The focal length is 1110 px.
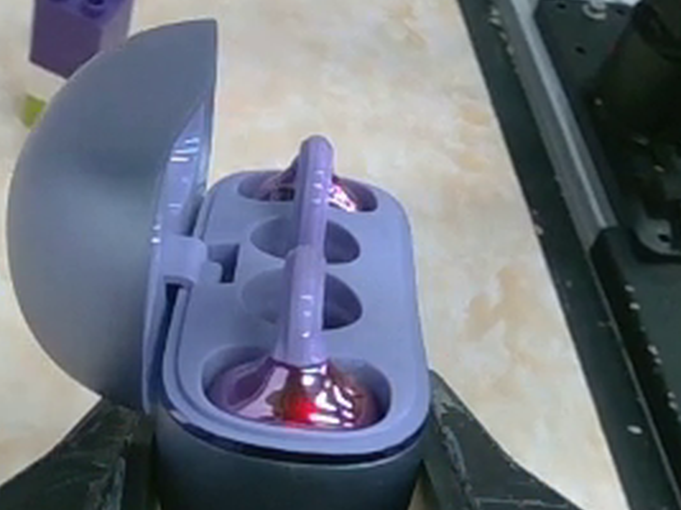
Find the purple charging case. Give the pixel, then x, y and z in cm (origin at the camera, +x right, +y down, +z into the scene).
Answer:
(286, 488), at (-0.5, 2.2, 10.3)

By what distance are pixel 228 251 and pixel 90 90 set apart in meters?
0.03

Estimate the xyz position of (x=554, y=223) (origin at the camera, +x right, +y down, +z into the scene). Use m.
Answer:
(0.109, -0.017, 0.574)

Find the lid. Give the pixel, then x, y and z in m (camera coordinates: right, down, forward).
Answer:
(116, 189), at (-0.025, -0.007, 0.119)

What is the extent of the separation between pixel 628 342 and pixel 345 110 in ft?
0.60

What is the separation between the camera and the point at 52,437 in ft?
1.35

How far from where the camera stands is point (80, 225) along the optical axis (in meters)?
0.12

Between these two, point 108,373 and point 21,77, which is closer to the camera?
point 108,373

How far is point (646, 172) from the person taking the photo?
0.59 meters

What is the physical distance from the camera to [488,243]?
54.2 centimetres

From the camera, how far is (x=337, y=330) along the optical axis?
12.5cm

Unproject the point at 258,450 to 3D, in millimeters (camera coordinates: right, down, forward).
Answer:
(-8, 18, 102)

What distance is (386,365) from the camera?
4.45 inches

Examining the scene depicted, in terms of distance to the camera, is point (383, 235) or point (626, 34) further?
point (626, 34)

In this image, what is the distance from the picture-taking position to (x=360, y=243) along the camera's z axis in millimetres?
131

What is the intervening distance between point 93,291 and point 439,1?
1.881ft

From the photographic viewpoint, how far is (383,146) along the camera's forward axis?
0.57m

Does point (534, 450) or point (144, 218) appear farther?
point (534, 450)

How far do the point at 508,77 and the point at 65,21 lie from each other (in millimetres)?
284
